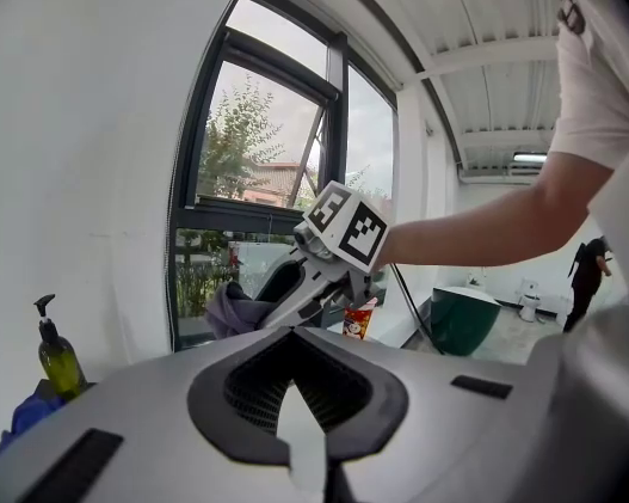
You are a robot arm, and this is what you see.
* **the cloth at (x=224, y=308) range from camera:** 7 inches
* **farther item, the spot at pixel (x=234, y=327) vs the spot at pixel (x=312, y=139):** the spot at pixel (x=312, y=139)
* **the cloth at (x=224, y=308) ↔ the spot at pixel (x=295, y=135) distance:** 37 inches
* **range offset the spot at pixel (x=417, y=151) behind the spot at pixel (x=352, y=259):** 44 inches
* **the spot at pixel (x=295, y=135) z distance from camera:** 33 inches
* **the spot at pixel (x=321, y=298) distance from lens:** 8 inches
